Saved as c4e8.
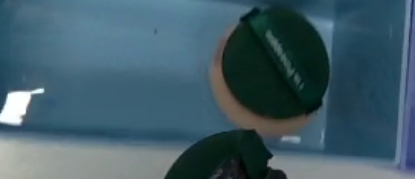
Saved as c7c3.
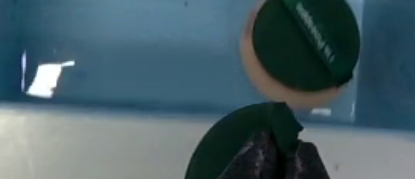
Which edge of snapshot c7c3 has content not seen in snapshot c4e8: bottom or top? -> Bottom.
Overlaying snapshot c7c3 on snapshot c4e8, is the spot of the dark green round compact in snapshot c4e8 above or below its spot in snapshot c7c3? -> Below.
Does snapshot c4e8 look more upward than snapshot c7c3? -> Yes.
